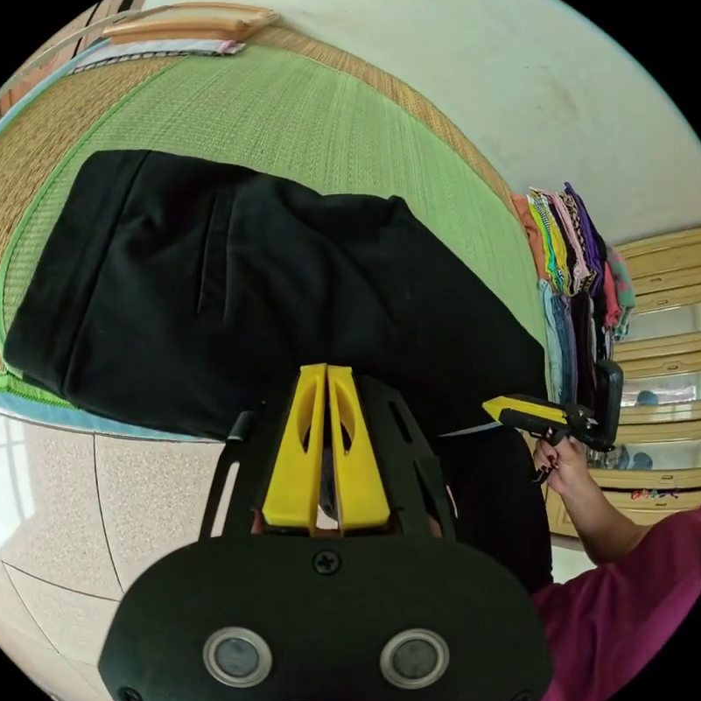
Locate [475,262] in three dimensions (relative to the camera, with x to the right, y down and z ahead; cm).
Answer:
(36.5, -26.1, 65.2)

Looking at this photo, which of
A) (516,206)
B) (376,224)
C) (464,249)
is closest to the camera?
(376,224)

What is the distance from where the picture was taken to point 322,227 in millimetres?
320

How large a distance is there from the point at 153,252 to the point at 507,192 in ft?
5.875

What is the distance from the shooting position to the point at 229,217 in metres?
0.254

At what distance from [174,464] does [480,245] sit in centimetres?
143.4

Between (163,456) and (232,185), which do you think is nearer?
(232,185)

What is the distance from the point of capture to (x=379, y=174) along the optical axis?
1.612 feet

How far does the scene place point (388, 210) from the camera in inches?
15.89

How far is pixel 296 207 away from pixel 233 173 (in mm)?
105

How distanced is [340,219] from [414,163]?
48.3 cm

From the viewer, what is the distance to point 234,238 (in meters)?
0.253

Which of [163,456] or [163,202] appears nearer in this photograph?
[163,202]

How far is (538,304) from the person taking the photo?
1037mm

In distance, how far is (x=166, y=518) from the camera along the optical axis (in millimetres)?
732

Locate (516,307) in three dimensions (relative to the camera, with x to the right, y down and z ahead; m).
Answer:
(0.614, -0.170, 0.799)

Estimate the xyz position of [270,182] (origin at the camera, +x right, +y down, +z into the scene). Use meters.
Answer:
(-0.104, -0.238, 0.291)

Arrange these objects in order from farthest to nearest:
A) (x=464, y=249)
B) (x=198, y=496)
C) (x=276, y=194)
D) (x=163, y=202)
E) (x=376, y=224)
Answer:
(x=198, y=496) → (x=464, y=249) → (x=376, y=224) → (x=276, y=194) → (x=163, y=202)

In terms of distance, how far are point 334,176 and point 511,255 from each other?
2.801ft

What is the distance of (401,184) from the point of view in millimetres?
529

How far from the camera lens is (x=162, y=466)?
779mm

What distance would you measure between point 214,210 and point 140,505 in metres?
1.211

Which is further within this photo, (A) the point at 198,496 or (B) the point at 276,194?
(A) the point at 198,496
